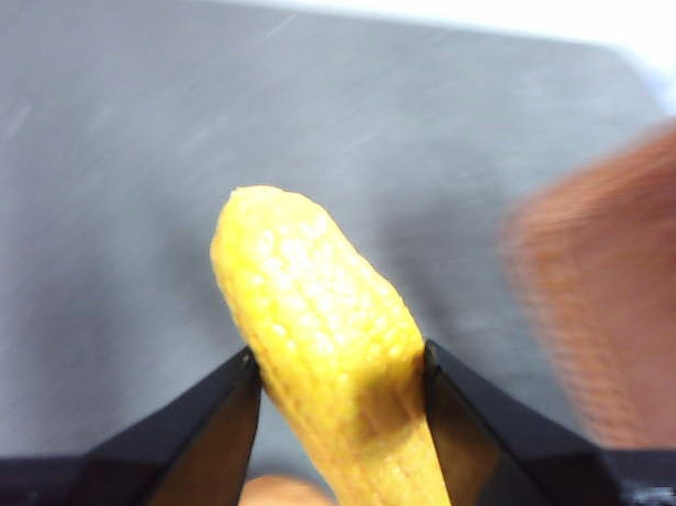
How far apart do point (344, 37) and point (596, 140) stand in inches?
16.10

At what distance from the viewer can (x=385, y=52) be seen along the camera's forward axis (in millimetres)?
664

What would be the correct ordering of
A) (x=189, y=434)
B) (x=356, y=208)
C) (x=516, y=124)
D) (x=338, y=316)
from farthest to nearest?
(x=516, y=124) → (x=356, y=208) → (x=338, y=316) → (x=189, y=434)

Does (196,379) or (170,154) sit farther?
(170,154)

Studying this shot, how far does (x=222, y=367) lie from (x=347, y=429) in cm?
3.1

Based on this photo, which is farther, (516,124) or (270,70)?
(516,124)

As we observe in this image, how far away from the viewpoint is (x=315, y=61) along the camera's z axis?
605 mm

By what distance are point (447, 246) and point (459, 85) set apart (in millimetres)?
274

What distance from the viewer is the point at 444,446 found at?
11.0cm

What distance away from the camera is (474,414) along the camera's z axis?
0.092m

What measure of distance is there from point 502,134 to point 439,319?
0.317 m

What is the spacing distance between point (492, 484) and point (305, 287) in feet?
0.172

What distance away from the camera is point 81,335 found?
1.193 feet

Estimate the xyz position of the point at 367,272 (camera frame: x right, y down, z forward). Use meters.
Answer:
(0.007, 0.005, 0.121)

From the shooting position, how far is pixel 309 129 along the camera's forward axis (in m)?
0.549

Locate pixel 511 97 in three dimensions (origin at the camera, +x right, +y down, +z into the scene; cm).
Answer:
(24.9, -22.3, 72.2)

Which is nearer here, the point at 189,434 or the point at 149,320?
the point at 189,434

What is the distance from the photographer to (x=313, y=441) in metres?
0.116

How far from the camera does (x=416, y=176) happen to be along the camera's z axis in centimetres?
57.4

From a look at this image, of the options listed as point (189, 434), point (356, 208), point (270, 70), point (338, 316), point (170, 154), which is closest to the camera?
point (189, 434)

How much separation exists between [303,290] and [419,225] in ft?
1.445

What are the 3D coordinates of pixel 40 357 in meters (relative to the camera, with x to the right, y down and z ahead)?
(-0.204, 0.072, 0.347)

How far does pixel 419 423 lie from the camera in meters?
0.121
